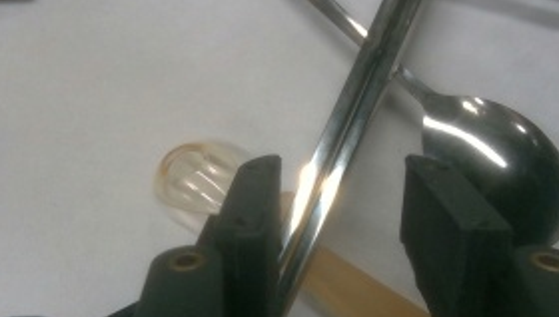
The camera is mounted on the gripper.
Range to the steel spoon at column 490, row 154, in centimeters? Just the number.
12.1
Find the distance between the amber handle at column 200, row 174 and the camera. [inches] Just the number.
6.3
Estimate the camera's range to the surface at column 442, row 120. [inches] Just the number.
4.8
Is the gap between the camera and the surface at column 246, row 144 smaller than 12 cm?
nope
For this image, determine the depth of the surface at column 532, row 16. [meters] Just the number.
0.147
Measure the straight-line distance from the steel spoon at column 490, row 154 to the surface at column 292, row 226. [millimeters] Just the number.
60
